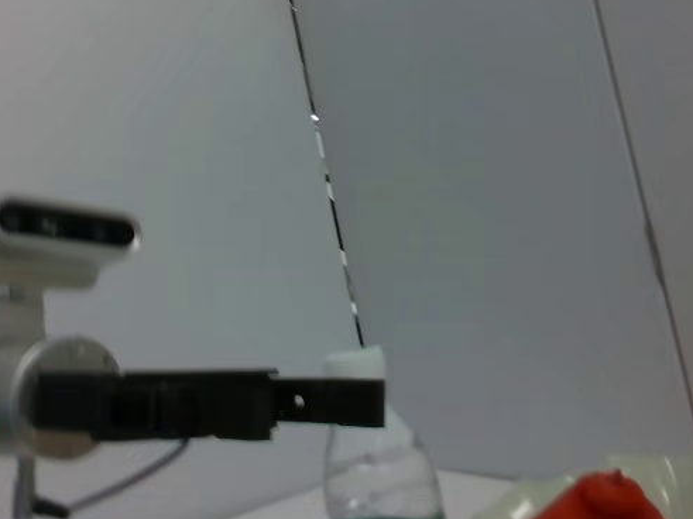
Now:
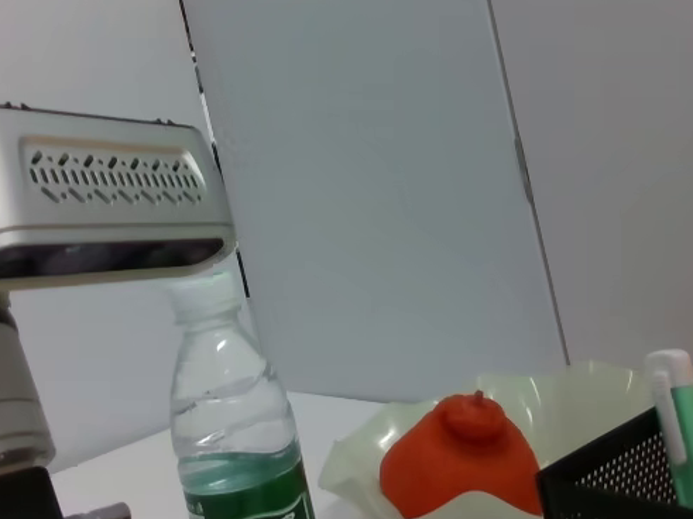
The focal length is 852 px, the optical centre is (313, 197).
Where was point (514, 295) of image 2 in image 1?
[644, 374]
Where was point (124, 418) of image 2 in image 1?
[252, 483]
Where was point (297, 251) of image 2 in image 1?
[418, 324]
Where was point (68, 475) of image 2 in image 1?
out of view
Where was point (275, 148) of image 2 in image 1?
[398, 224]
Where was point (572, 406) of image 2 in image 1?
out of view
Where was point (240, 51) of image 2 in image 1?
[364, 132]
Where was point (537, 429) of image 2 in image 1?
[673, 508]
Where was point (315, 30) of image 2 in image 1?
[438, 113]
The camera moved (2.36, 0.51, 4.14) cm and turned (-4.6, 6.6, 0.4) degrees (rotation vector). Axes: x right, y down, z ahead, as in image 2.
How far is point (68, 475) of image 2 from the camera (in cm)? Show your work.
Match in image 1: out of view, so can't triangulate
Depth by eye ≈ 79.0 cm
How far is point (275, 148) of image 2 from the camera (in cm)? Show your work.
Match in image 1: (398, 224)
Lens distortion: small
Without the rotation = (398, 224) rotated by (4.6, -6.6, -0.4) degrees = (299, 155)
Parallax in x = 299 − 275 = 24 px
Pixels from centre = 299 − 313 = -14 px
Depth = (focal length × move right − pixels from centre × move ahead) / parallax = (852 × 2.36 − (-14) × 4.14) / 24 = (2010.72 − (-57.96)) / 24 = 2068.68 / 24 = 86.2 cm
